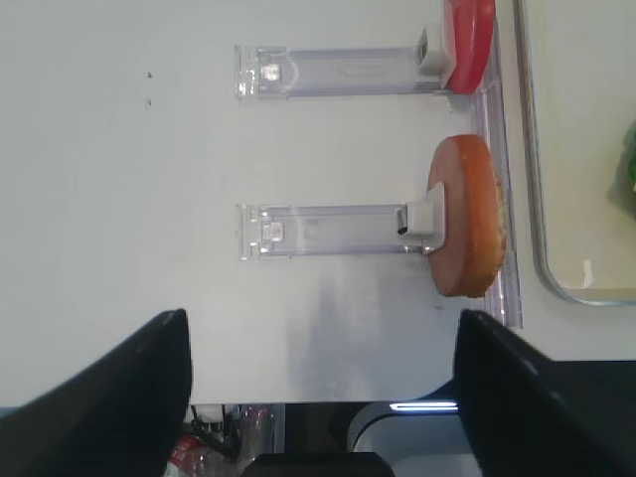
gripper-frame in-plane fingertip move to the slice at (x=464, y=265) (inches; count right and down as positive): 2.9, 1.7
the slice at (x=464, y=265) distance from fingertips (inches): 5.7
